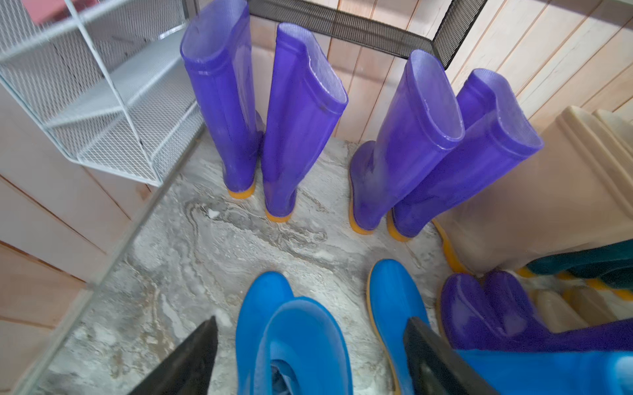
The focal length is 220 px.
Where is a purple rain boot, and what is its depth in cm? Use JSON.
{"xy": [420, 133], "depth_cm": 24.3}
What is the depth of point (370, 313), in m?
0.364
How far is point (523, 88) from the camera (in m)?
0.471
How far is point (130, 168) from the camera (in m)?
0.292
